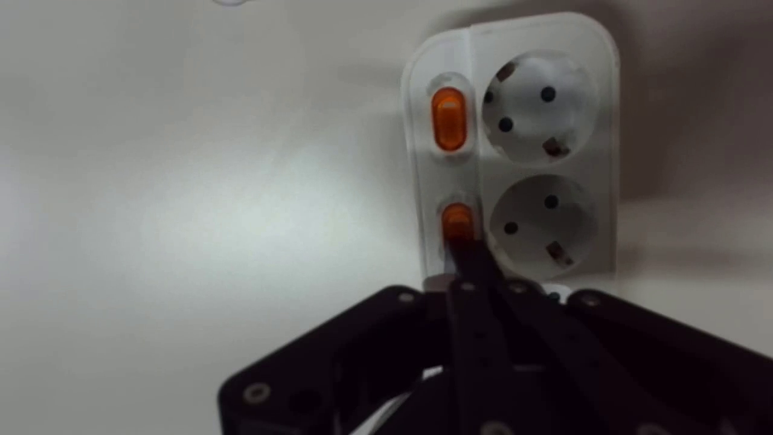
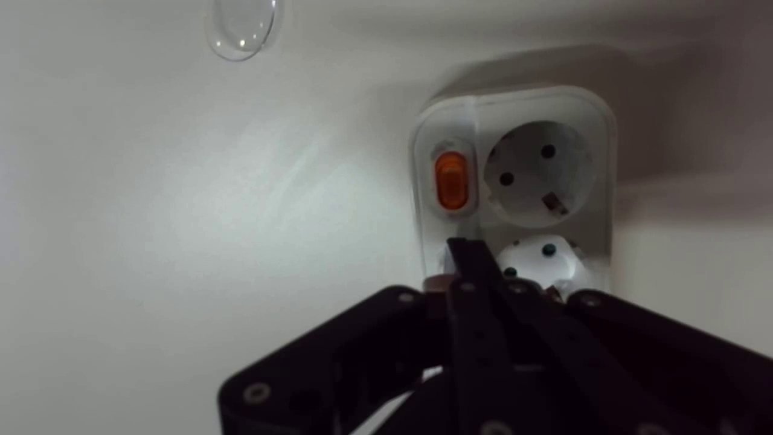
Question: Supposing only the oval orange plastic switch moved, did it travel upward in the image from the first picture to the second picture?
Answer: No

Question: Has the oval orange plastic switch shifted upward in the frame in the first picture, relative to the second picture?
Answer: Yes

